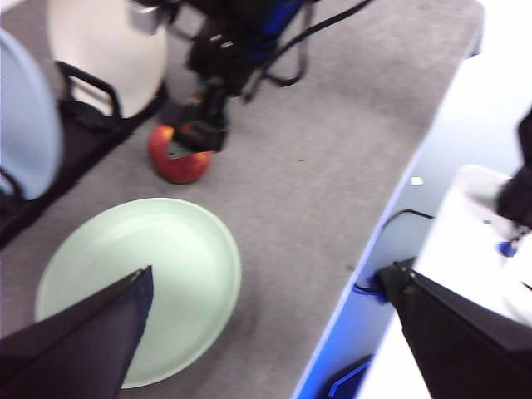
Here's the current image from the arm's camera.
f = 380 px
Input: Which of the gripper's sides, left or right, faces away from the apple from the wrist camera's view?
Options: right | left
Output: right
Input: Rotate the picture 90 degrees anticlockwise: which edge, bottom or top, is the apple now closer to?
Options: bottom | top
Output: bottom
